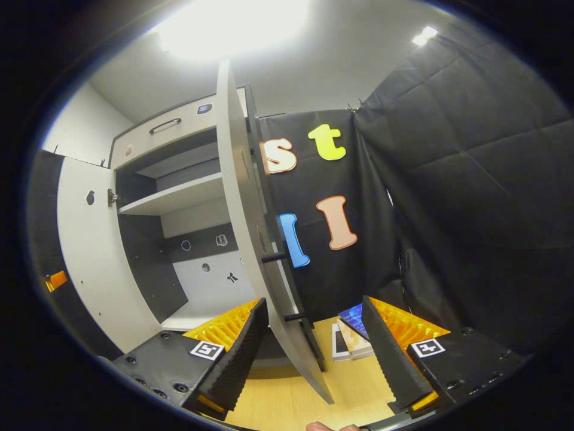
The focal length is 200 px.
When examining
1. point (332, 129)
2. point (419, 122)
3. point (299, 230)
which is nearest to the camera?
point (419, 122)

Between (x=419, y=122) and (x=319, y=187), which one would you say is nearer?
(x=419, y=122)

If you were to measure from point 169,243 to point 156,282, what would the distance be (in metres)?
0.223

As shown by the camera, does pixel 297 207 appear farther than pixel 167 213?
Yes

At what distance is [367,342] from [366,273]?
571 millimetres

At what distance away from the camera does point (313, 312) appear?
953mm

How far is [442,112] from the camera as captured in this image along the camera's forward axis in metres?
0.417

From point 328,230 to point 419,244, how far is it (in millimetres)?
502

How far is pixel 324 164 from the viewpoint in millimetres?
1055

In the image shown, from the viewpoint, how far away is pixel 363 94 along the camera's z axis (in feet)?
3.494

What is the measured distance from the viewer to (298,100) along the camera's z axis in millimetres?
1105

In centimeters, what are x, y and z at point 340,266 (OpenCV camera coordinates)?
(29.5, 32.3, 101.1)

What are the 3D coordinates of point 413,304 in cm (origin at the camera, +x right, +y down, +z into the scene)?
(70.3, 58.7, 81.0)

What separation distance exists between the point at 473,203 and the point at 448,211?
0.141 m

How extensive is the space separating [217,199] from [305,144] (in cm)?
62.5

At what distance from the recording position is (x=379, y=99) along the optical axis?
2.543 feet

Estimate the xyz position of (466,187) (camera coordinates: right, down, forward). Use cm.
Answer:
(59.4, -11.7, 42.7)

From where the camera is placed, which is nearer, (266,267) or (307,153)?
(266,267)

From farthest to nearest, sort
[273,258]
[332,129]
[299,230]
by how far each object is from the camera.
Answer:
[332,129], [299,230], [273,258]

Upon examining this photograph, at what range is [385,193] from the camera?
0.982m

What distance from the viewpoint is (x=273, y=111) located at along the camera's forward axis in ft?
3.560

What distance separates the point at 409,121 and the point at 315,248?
850 millimetres

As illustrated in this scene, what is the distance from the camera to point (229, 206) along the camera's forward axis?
0.596 feet
